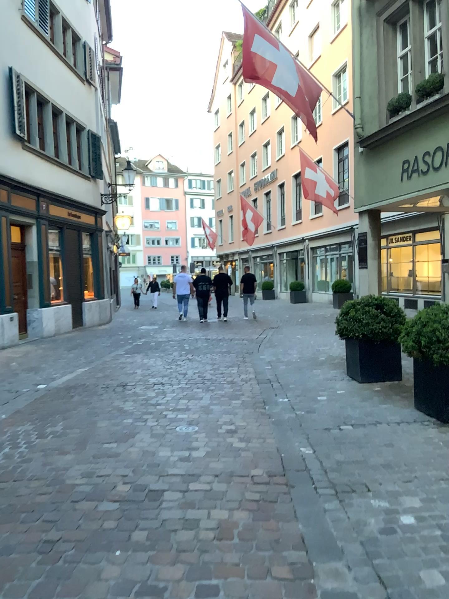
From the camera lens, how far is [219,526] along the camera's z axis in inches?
100

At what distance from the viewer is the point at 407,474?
10.4ft

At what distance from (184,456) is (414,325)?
7.67 feet

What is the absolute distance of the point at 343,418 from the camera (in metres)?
4.41

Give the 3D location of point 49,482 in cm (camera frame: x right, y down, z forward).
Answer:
(-110, 119, 313)

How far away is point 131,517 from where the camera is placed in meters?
2.63

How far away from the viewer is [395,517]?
104 inches

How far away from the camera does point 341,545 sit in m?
2.40

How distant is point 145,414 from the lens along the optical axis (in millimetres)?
4566

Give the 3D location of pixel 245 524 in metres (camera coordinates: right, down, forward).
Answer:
(0.11, 1.20, 2.58)

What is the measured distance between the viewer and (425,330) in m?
4.13

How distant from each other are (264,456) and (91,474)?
1195 mm

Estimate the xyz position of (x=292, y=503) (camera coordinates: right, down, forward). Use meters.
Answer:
(0.39, 1.20, 2.84)

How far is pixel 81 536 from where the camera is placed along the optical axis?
2.44 m
